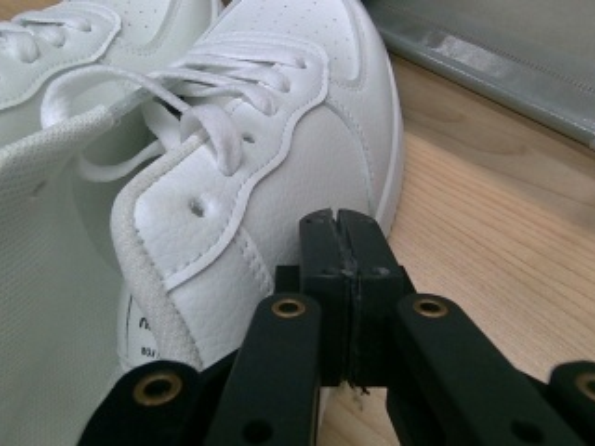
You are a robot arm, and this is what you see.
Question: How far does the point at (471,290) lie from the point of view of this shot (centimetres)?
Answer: about 16.4 cm

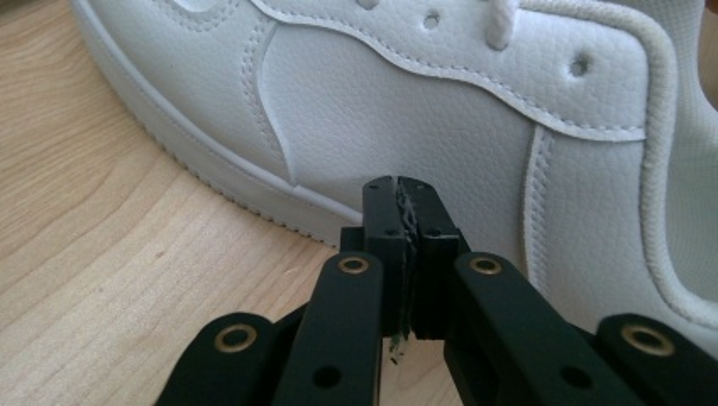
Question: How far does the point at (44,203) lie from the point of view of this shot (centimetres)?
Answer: about 12.2 cm

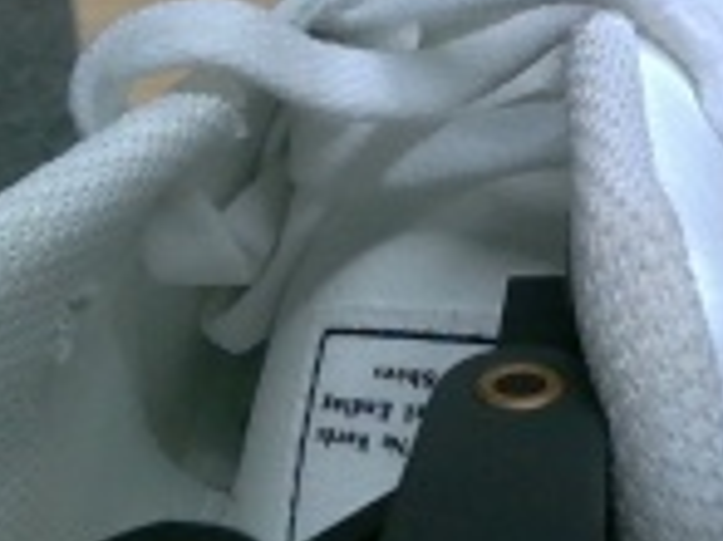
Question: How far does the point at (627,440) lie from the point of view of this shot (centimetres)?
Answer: about 7.3 cm

